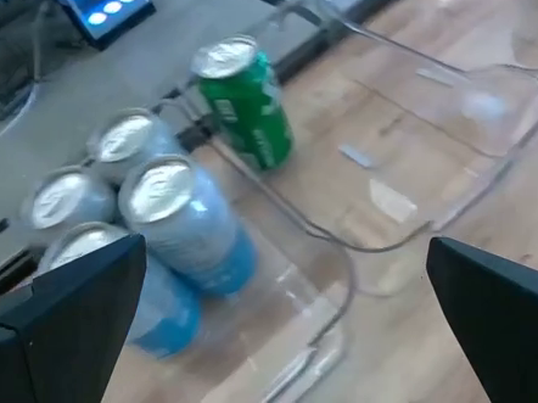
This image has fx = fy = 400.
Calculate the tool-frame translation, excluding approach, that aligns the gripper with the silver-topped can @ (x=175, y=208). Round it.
Left by 6cm / down by 4cm

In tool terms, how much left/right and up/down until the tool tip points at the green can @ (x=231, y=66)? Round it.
Left by 3cm / up by 4cm

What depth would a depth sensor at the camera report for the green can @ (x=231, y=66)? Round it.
32cm

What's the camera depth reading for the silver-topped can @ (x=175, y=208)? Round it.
25cm

